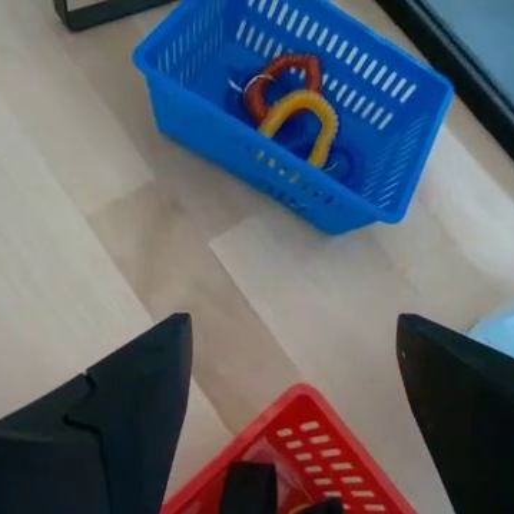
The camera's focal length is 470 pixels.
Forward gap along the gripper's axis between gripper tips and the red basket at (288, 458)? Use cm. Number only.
8.0
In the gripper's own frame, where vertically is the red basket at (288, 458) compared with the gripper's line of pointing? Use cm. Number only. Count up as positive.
-11.5
